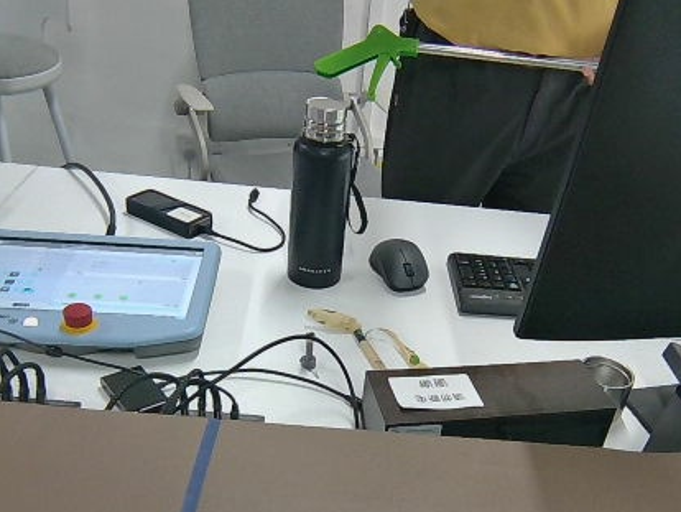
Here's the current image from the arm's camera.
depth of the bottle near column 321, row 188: 90 cm
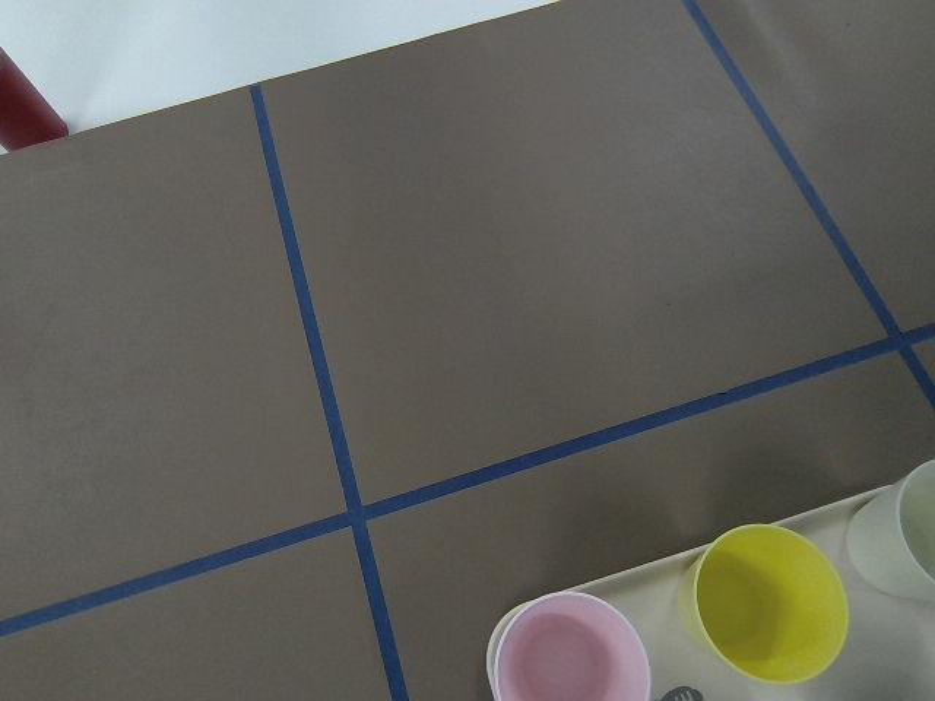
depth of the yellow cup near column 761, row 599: 41 cm
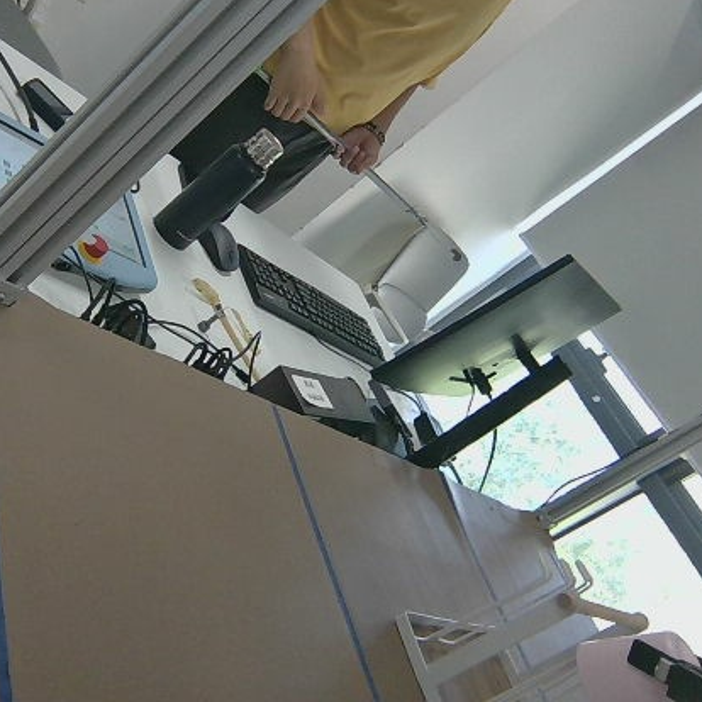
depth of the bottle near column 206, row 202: 120 cm
